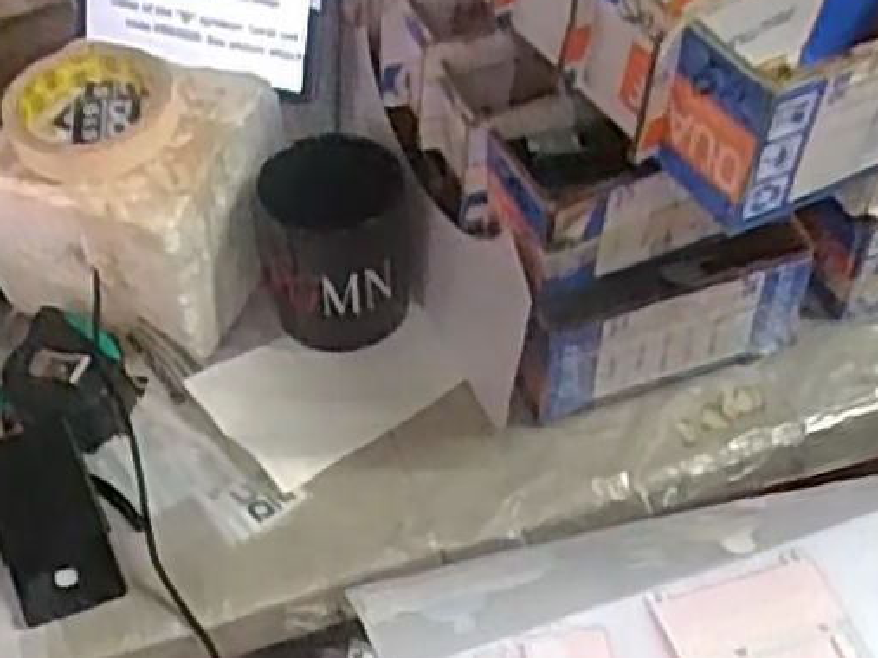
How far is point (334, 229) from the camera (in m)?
0.683
